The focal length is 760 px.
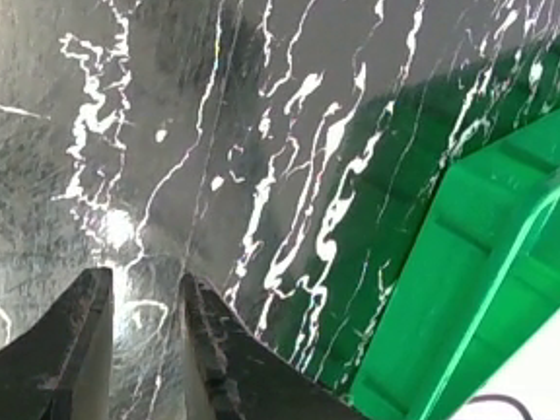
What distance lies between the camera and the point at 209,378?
0.301ft

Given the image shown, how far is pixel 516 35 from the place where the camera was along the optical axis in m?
0.476

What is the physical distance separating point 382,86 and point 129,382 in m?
0.179

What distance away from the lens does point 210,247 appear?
1.052 feet

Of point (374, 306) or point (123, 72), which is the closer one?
point (123, 72)

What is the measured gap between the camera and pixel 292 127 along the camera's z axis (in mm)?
322

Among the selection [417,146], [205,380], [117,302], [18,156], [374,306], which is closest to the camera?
[205,380]

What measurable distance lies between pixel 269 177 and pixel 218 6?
102 millimetres

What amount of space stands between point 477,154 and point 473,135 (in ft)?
0.048

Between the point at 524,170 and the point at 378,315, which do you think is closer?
the point at 524,170

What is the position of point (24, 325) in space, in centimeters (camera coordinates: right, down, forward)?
(-8.7, 3.9, 24.9)

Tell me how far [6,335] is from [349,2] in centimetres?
18.1

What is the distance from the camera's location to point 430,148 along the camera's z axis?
0.464m

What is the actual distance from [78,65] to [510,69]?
35.5 cm

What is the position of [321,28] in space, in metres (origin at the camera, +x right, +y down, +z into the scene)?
(0.015, -0.070, 0.297)

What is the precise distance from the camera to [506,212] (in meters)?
0.476

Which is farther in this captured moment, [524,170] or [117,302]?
[524,170]

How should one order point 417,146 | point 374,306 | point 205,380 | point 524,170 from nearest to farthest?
point 205,380 < point 417,146 < point 524,170 < point 374,306

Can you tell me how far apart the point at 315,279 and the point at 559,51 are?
0.850 ft

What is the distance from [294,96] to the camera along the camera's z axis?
308 mm

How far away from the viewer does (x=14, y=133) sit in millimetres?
200

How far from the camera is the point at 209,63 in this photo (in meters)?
0.253

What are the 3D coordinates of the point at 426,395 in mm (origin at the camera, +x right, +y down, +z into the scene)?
(99, 128, 549)
